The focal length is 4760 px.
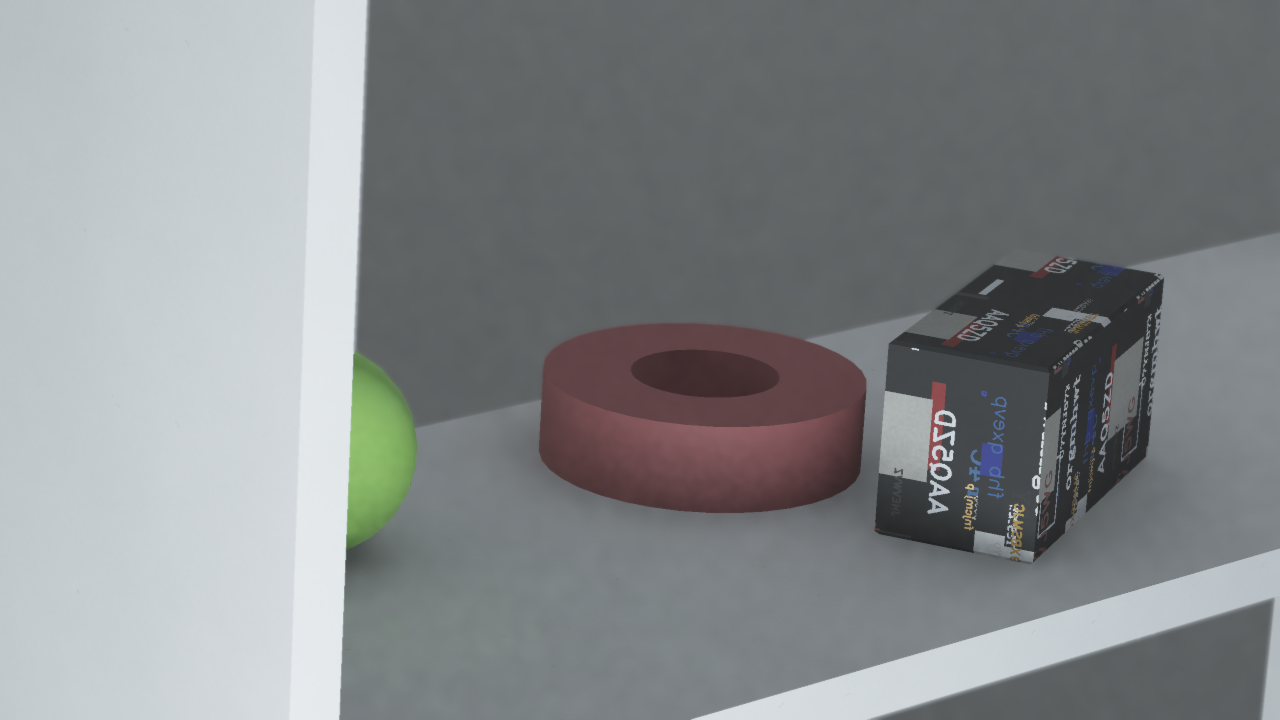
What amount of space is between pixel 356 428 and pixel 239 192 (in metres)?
0.138

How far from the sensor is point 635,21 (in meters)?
3.742

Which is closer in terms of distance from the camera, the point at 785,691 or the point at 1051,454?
the point at 785,691

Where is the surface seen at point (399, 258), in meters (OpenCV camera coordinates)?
(-0.198, -0.083, 3.908)

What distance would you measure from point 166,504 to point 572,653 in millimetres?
110

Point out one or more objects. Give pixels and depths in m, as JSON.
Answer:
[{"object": "box", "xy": [1018, 404], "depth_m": 0.962}]

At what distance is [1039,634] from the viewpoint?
945 mm

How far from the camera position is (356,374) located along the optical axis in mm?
938

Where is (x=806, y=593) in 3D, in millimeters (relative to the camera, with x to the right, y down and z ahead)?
(33, 47, 949)

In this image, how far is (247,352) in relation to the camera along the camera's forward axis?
0.807 meters

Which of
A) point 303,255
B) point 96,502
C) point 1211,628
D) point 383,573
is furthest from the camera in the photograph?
point 1211,628

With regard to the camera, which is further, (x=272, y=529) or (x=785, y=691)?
(x=785, y=691)

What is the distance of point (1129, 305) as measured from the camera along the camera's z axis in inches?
39.53

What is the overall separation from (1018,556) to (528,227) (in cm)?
287.6

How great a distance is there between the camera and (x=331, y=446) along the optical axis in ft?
2.641

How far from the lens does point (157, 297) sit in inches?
32.46

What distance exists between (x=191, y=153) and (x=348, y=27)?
0.044m

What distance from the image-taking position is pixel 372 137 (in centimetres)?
389.0
